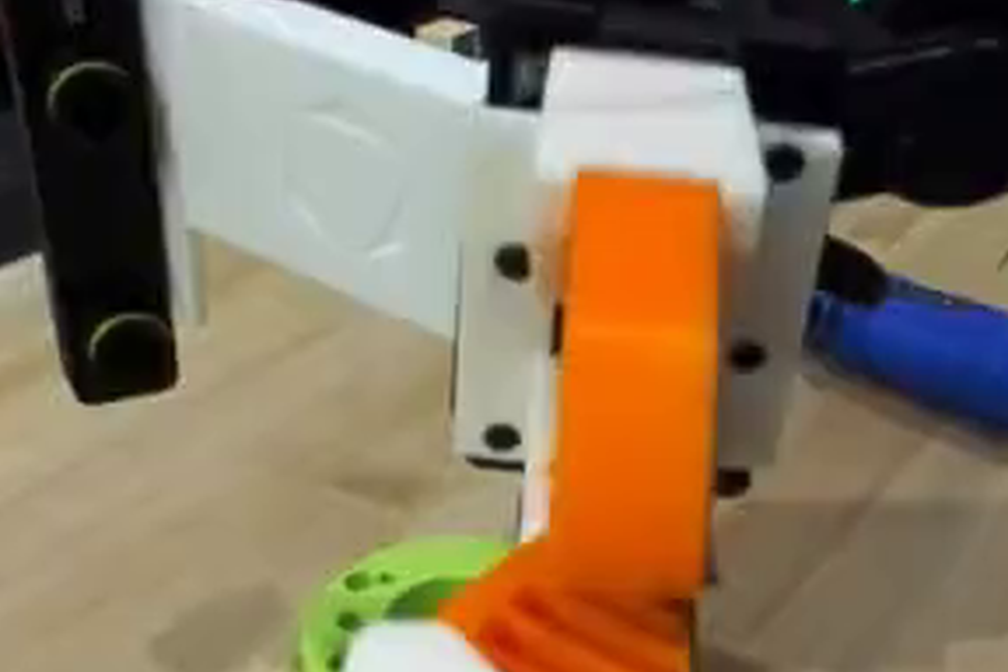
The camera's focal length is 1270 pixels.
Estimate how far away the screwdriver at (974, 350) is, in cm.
51.5
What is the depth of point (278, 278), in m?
0.635
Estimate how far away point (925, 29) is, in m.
0.289
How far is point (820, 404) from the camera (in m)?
0.548
